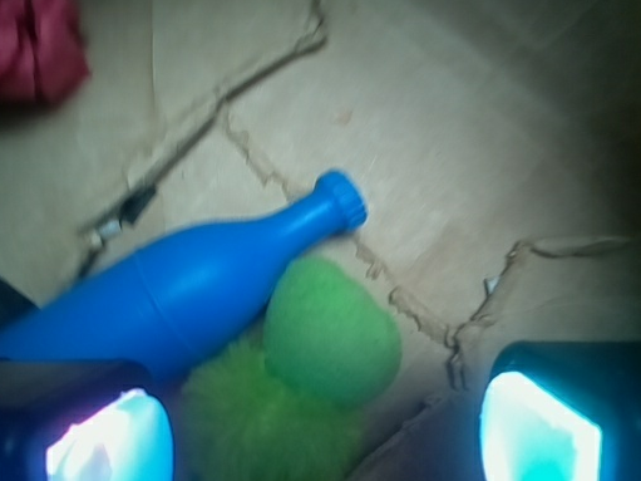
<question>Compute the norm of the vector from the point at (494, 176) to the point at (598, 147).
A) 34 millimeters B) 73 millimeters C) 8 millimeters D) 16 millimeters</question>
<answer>A</answer>
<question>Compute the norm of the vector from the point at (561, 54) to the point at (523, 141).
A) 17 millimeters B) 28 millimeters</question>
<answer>B</answer>
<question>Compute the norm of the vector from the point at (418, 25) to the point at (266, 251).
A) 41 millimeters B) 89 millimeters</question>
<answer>B</answer>
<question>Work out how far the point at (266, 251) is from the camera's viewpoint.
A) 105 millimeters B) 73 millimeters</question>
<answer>A</answer>
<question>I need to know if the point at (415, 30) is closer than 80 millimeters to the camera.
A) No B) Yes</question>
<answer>A</answer>
